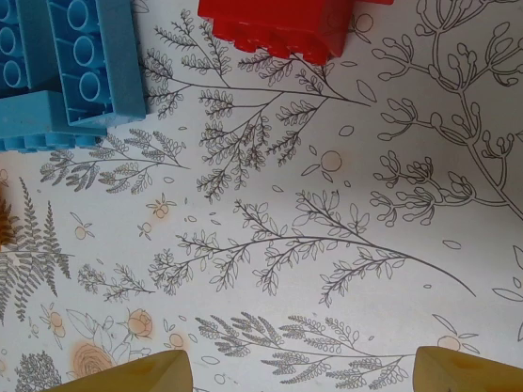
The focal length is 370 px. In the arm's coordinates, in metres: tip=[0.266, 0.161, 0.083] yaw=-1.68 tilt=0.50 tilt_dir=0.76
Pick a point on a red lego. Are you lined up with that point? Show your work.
Red lego: pixel (286, 27)
Spot straight below the gripper: (364, 288)
Error right in the picture ≈ -0.020 m
Error up in the picture ≈ 0.098 m
Picture right, in the arm's axes = (cos(yaw), sin(yaw)) = (cos(-1.68), sin(-1.68)) = (-0.109, -0.994)
Picture up, in the arm's axes = (-sin(yaw), cos(yaw)) = (0.994, -0.109)
Move = error right * picture right + error up * picture up = -0.020 * (-0.109, -0.994) + 0.098 * (0.994, -0.109) = (0.100, 0.009) m
Goal = tip + move = (0.266, 0.161) + (0.100, 0.009) = (0.366, 0.170) m
Distance to move = sqrt(0.100^2 + 0.009^2) = 0.100 m
Lined up (within 0.02 m)? 0.100 >= 0.02, so no
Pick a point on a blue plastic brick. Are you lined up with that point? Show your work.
Blue plastic brick: pixel (93, 32)
Spot straight below the gripper: (364, 288)
Error right in the picture ≈ -0.124 m
Error up in the picture ≈ 0.117 m
Picture right, in the arm's axes = (cos(yaw), sin(yaw)) = (cos(-1.68), sin(-1.68)) = (-0.109, -0.994)
Picture up, in the arm's axes = (-sin(yaw), cos(yaw)) = (0.994, -0.109)
Move = error right * picture right + error up * picture up = -0.124 * (-0.109, -0.994) + 0.117 * (0.994, -0.109) = (0.130, 0.111) m
Goal = tip + move = (0.266, 0.161) + (0.130, 0.111) = (0.396, 0.272) m
Distance to move = sqrt(0.130^2 + 0.111^2) = 0.171 m
Lined up (within 0.02 m)? 0.171 >= 0.02, so no
